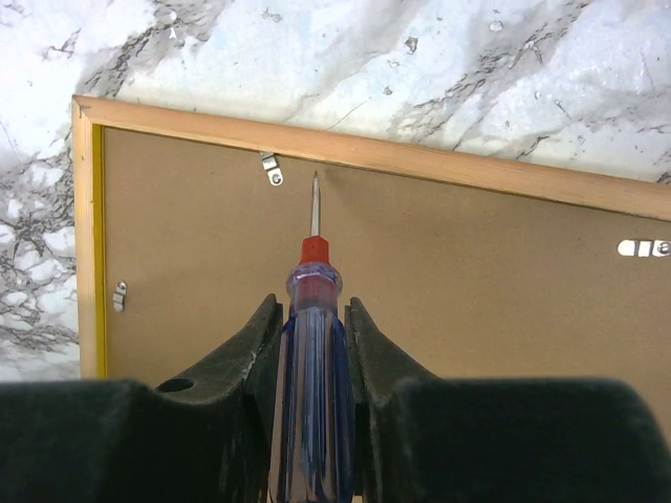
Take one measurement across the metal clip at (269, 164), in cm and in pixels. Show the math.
Physical span ≈ 2.0 cm
Endpoints: (265, 152), (278, 185)
Span in the image = √((278 - 265)² + (185 - 152)²) = 35 px
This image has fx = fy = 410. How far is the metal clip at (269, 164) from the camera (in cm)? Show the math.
Distance = focal length · physical span / span in the image = 410 · 2.0 / 35 = 23.4 cm
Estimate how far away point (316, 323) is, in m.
0.120
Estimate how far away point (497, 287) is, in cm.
22.5
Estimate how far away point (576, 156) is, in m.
0.206
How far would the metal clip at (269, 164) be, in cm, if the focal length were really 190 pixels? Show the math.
Distance = focal length · physical span / span in the image = 190 · 2.0 / 35 = 10.9 cm
